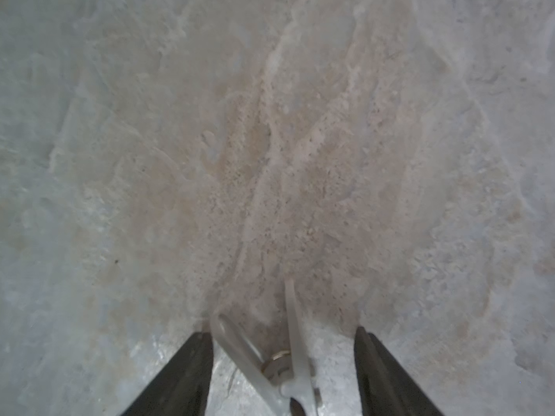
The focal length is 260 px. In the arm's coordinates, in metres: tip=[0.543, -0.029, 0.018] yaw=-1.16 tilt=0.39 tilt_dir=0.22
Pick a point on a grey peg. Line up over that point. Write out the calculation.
Grey peg: pixel (295, 337)
Spot straight below the gripper: (286, 338)
Offset right in the image ≈ 0.002 m
Offset up in the image ≈ 0.000 m
Image right, in the arm's axes = (cos(yaw), sin(yaw)) = (cos(-1.16), sin(-1.16)) = (0.399, -0.917)
Image up, in the arm's axes = (-sin(yaw), cos(yaw)) = (0.917, 0.399)
Move = offset right × image right + offset up × image up = 0.002 × (0.399, -0.917) + 0.000 × (0.917, 0.399) = (0.001, -0.002) m
Target = tip + move = (0.543, -0.029) + (0.001, -0.002) = (0.544, -0.031) m
Length of the move = √(0.001² + (-0.002)²) = 0.002 m
Lined up already (within 0.02 m)? 0.002 < 0.02, so yes
